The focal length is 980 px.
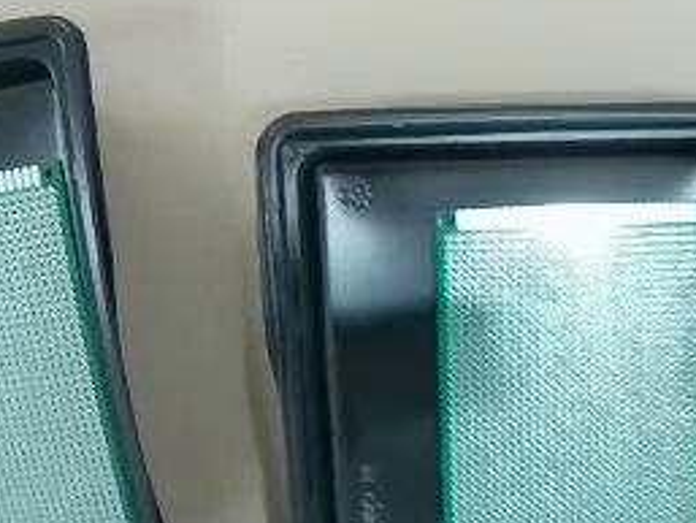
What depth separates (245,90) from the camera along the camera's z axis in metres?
0.254

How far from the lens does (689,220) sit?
263mm

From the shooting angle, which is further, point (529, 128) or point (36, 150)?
point (36, 150)

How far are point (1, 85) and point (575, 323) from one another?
16.9 cm

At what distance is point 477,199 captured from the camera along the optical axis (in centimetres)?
26.0

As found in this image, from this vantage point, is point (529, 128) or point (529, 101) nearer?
point (529, 128)

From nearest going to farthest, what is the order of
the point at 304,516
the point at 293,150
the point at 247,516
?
the point at 293,150
the point at 304,516
the point at 247,516

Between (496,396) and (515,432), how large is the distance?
0.48 inches

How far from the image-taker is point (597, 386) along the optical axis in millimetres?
269

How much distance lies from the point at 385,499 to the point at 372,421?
2.4 centimetres

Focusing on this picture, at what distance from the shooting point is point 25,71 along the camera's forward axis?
235 millimetres

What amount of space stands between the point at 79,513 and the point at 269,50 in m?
0.139

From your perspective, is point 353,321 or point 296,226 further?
point 353,321

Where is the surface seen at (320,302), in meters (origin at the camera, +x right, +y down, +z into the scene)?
(-0.007, 0.010, 0.254)

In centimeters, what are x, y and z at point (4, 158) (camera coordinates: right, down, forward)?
(-9.3, -2.7, 25.3)

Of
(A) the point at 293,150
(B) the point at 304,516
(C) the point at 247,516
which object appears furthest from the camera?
(C) the point at 247,516

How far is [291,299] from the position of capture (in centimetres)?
23.3

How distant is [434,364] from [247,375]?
0.168 feet

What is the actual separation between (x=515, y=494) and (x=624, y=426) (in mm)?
37

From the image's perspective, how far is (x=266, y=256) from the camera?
0.231 m

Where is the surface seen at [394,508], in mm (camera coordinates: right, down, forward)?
(12, 70, 273)

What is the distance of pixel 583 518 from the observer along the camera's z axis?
0.276 meters

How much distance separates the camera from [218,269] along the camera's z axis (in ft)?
0.856
